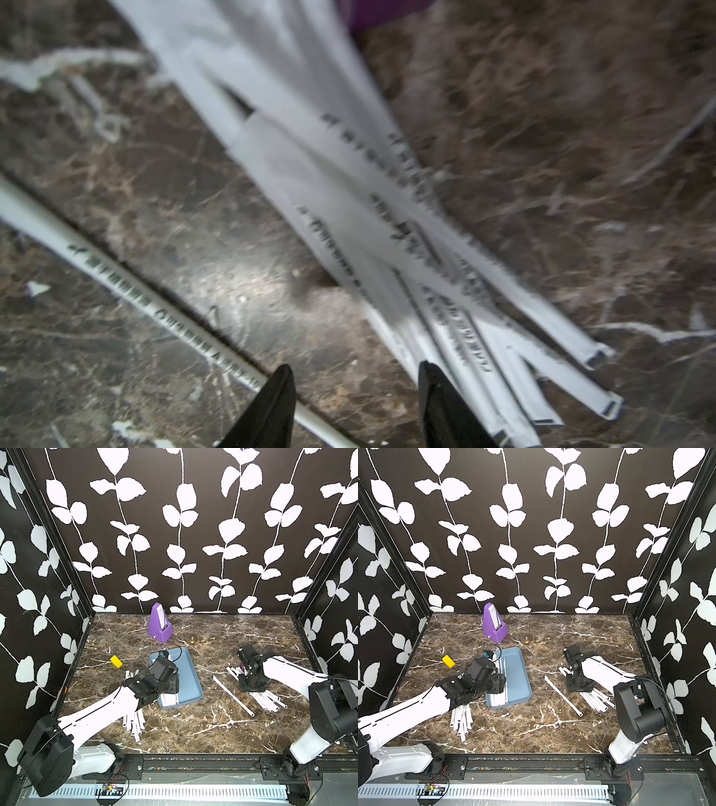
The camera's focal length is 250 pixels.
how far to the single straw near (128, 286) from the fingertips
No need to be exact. 10 centimetres
